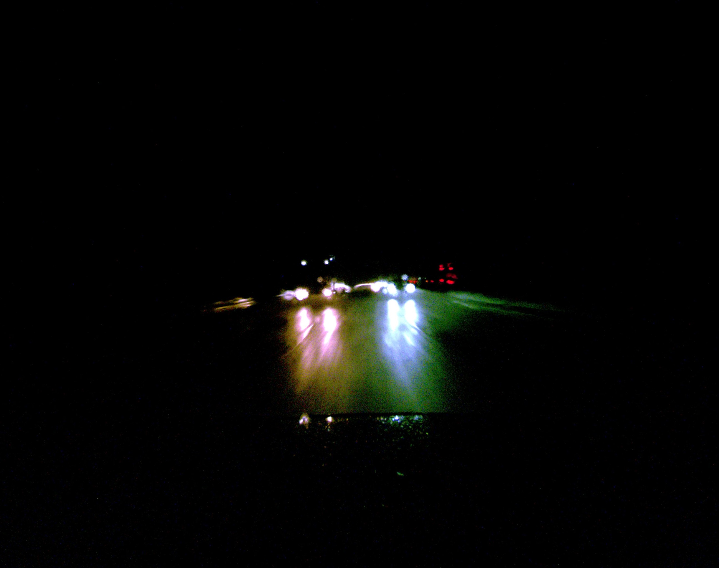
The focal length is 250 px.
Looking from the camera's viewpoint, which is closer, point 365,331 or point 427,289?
point 365,331

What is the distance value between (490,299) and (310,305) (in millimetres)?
12958

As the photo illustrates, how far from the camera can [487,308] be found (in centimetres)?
1327

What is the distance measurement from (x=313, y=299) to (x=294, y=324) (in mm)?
9792

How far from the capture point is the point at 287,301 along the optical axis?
23.1 metres

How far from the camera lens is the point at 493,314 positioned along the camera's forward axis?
12.4 meters

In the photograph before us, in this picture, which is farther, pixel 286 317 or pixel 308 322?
pixel 286 317

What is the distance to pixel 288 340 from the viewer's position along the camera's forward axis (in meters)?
7.74

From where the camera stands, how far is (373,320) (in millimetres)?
11191

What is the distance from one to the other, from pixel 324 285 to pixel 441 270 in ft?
153

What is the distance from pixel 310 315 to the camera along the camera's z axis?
1403 cm

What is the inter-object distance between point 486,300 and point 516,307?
2.94 metres

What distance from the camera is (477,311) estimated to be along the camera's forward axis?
43.7 ft

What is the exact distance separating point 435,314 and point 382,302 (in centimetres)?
913

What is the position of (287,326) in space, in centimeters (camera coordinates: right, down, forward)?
(-300, 161, 1027)

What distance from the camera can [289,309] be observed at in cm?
1793

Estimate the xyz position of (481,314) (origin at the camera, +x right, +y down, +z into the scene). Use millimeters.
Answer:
(5525, 1265, 11558)

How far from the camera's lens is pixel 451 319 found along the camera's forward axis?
1064 centimetres

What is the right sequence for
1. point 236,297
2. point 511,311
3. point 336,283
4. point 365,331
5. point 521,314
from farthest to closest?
point 336,283
point 236,297
point 511,311
point 521,314
point 365,331

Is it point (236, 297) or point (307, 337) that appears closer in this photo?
point (307, 337)

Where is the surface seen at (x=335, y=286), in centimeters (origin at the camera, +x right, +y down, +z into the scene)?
(-237, 0, 2358)

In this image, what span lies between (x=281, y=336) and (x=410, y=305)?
11.1 m

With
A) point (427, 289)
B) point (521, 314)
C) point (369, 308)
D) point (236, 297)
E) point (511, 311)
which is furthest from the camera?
point (427, 289)
